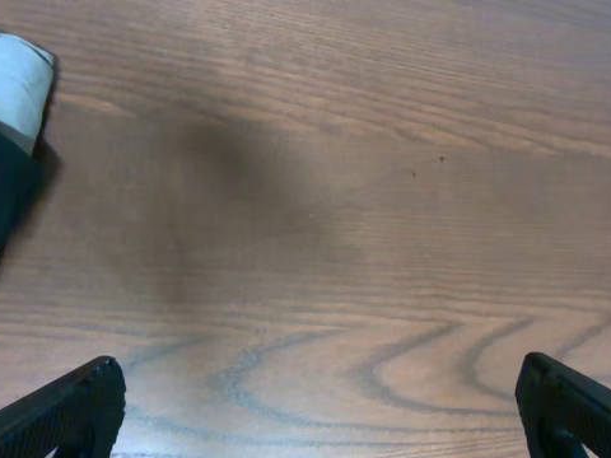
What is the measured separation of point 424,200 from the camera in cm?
39.7

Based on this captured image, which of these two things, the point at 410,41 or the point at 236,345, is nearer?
the point at 236,345

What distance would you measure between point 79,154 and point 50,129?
0.100 feet

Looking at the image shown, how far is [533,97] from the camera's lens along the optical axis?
472 mm

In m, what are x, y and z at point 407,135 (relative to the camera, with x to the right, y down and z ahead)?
(0.103, -0.094, 0.412)

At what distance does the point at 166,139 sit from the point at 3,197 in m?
0.129

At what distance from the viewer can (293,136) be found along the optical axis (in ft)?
1.245

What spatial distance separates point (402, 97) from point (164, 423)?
36.3 cm

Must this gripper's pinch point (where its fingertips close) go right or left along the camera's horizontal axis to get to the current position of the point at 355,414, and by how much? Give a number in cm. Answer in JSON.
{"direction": "right", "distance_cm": 3.9}

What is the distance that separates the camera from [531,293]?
1.312 feet

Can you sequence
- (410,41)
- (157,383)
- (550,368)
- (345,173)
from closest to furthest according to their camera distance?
1. (550,368)
2. (157,383)
3. (345,173)
4. (410,41)

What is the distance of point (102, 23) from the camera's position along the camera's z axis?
1.186 feet

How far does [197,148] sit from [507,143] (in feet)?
1.063

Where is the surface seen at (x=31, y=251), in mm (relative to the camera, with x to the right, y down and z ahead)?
(-199, 16, 300)

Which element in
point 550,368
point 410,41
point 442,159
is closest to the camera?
point 550,368

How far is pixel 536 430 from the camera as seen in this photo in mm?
86

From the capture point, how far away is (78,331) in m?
0.295

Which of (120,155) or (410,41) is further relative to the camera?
(410,41)

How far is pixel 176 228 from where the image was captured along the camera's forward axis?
0.331 meters

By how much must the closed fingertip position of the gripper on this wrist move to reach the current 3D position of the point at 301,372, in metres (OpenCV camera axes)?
(-0.004, 0.079, 0.231)

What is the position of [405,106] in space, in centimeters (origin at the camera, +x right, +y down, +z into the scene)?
(10.2, -12.6, 42.2)

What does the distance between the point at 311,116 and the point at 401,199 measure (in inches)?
4.55

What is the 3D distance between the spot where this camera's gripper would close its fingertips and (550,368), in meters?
0.051

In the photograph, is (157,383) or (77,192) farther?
(77,192)

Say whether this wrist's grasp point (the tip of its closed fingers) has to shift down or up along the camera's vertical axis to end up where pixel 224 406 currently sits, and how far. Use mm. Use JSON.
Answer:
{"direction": "down", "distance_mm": 97}

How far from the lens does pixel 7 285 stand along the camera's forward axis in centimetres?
29.1

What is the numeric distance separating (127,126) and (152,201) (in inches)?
2.69
